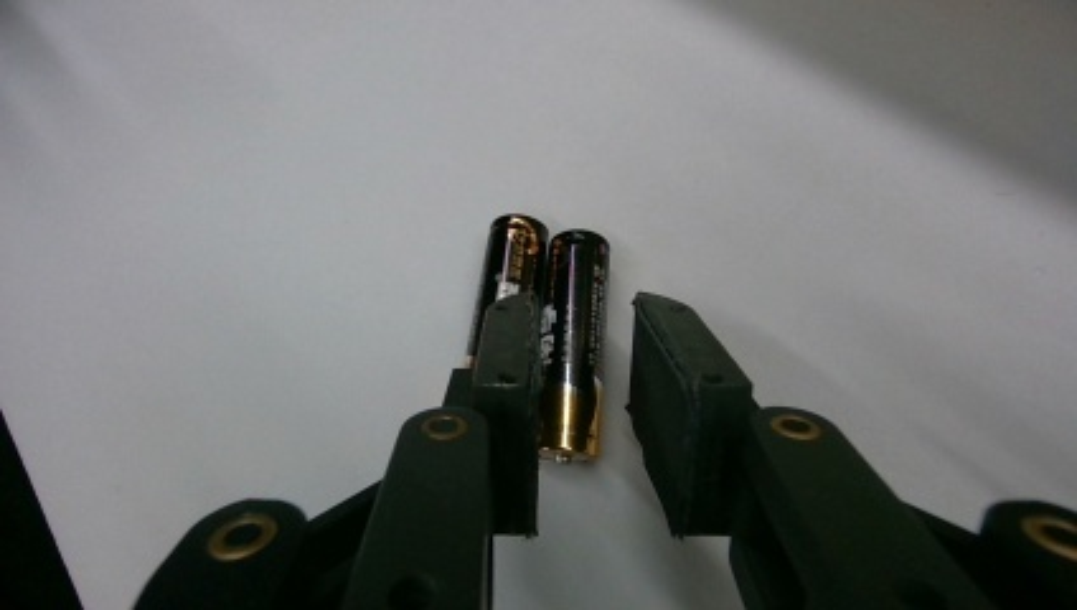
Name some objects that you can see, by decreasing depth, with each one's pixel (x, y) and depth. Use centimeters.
1. black gold battery: [514, 257], 12.2 cm
2. black gold battery: [577, 265], 12.0 cm

